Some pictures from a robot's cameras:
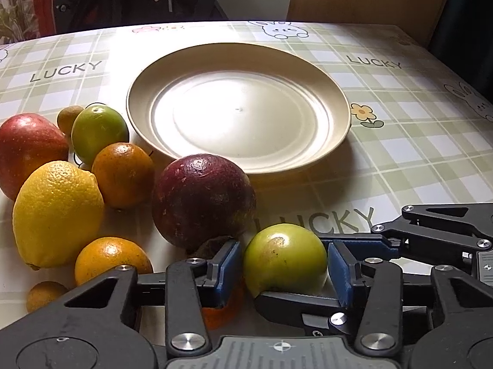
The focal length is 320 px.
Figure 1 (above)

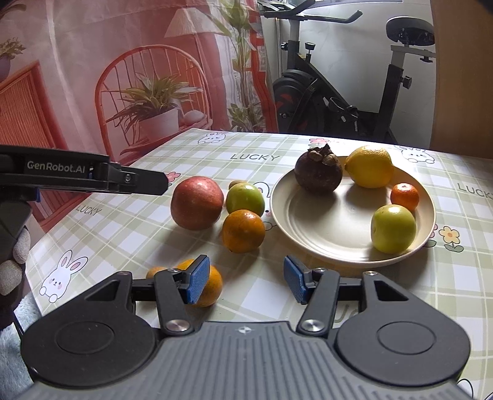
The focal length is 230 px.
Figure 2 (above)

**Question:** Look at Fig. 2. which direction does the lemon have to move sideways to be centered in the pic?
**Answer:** Left.

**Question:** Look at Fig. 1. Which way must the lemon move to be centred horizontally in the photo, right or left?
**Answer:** Right.

